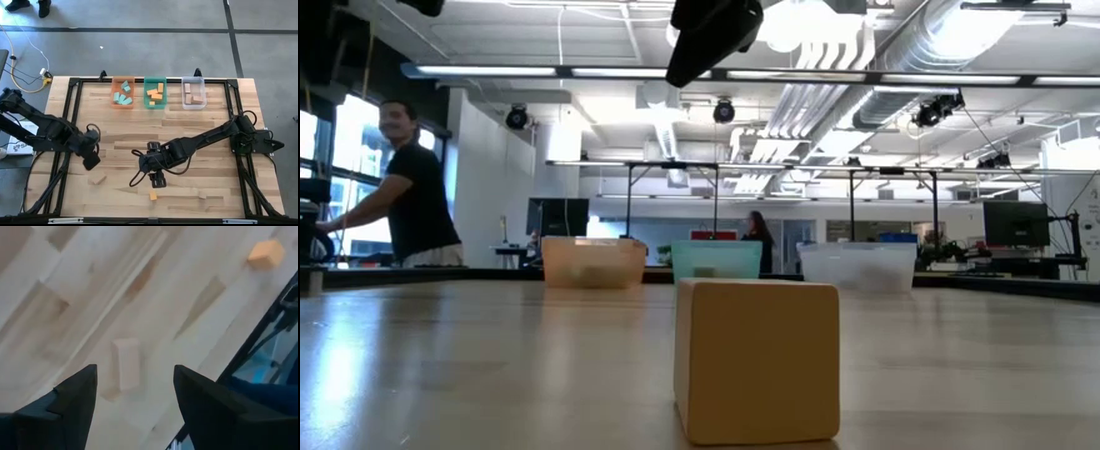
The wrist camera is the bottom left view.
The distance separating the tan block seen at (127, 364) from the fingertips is 17.4 cm.
